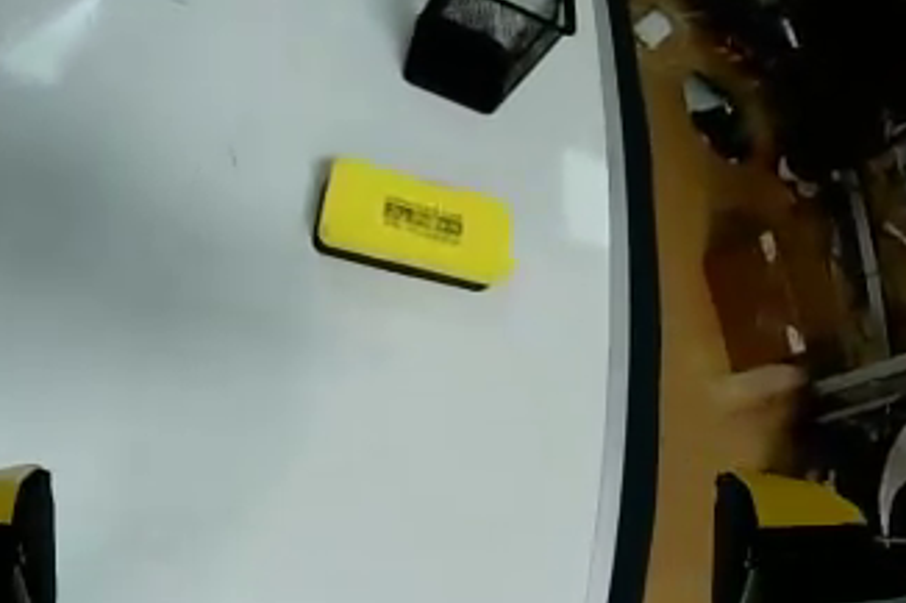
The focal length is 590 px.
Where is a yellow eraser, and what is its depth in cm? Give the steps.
Position in the image: (390, 220)
Opposite edges: (323, 201), (508, 251)
Apparent size = √((508 - 323)² + (251 - 201)²) = 192 px
Real size ≈ 10.9 cm
Depth = focal length · real size / apparent size = 590 · 10.9 / 192 = 33.5 cm
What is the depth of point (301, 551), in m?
0.26
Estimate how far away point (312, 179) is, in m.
0.34
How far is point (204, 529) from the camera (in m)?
0.24
